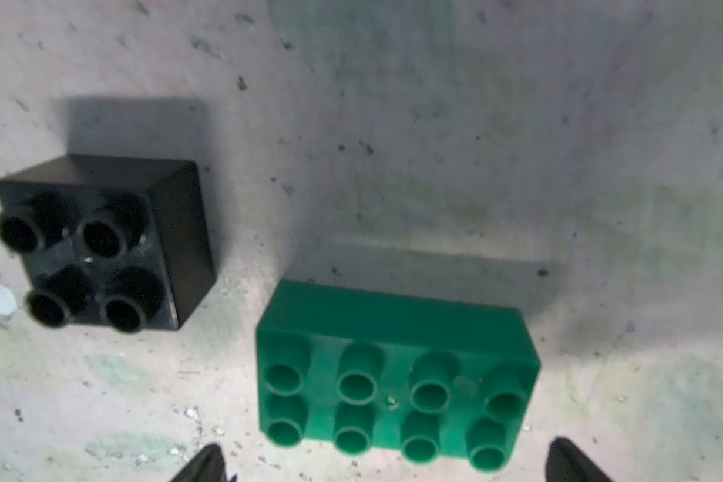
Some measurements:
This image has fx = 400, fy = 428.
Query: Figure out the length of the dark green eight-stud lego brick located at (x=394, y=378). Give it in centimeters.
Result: 6.2 centimeters.
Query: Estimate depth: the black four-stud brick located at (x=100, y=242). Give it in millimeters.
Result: 80 millimeters.
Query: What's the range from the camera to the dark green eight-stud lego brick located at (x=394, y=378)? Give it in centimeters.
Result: 9.2 centimeters.
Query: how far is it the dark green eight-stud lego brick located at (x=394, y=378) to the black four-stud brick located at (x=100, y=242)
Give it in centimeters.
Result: 6.8 centimeters.
